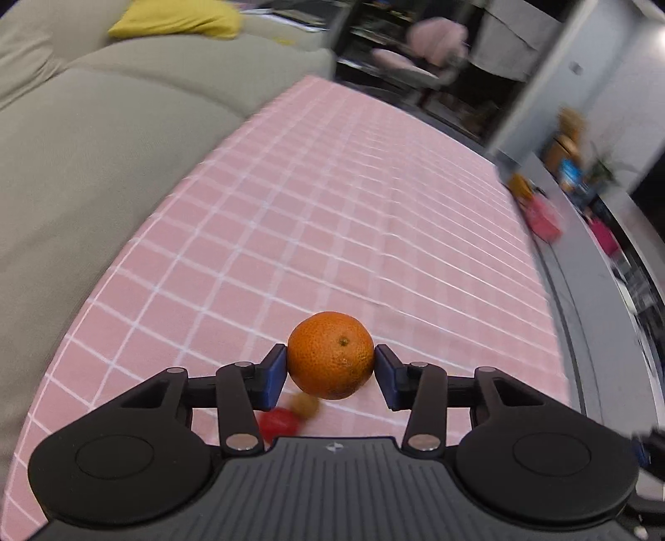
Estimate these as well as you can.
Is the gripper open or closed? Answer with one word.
Closed
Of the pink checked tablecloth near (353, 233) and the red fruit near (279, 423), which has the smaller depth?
the red fruit
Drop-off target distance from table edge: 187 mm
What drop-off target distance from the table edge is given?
187 mm from the table edge
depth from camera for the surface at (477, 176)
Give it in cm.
68.2 cm
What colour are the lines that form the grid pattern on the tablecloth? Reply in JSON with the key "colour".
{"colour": "white"}
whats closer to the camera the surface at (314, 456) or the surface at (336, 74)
the surface at (314, 456)
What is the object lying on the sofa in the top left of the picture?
It is a yellow cushion.
